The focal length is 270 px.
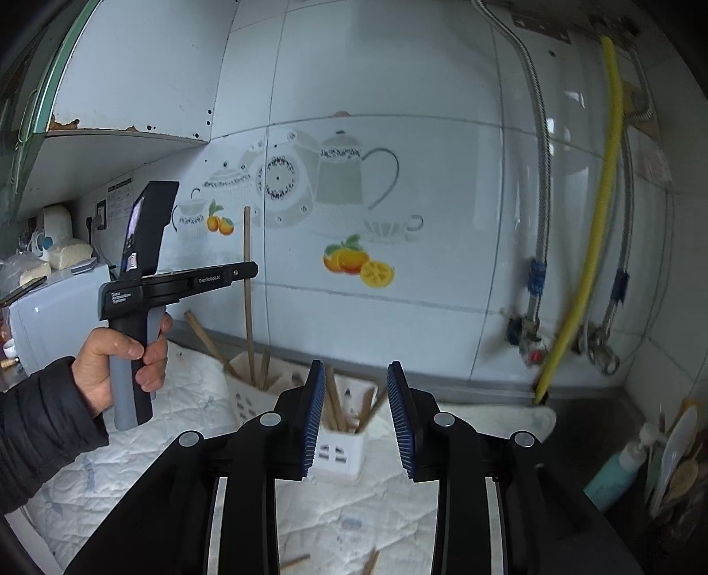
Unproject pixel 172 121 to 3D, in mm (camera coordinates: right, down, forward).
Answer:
(-271, -270, 274)

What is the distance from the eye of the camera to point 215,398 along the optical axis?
0.45 metres

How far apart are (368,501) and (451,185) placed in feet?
1.37

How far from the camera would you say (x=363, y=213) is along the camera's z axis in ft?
1.12

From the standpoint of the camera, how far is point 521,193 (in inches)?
10.89

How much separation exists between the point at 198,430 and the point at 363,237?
0.41m

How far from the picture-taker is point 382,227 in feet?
1.12

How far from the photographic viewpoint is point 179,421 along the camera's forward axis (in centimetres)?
37.5

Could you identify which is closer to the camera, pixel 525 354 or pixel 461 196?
pixel 525 354

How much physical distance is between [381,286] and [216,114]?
16.15 inches

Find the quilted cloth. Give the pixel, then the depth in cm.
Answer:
(163, 424), 35.6 cm

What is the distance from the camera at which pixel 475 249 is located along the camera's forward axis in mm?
317

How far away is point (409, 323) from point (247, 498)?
0.34 meters

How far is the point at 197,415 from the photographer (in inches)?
15.69

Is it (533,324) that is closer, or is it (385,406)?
(533,324)

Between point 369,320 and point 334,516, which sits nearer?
point 334,516

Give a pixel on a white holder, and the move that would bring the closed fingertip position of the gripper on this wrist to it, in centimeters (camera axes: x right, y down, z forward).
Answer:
(338,456), offset (-2.0, 15.6, 16.9)

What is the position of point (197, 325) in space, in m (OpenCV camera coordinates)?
(-0.188, 0.029, 0.290)

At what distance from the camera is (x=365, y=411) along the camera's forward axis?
305 millimetres
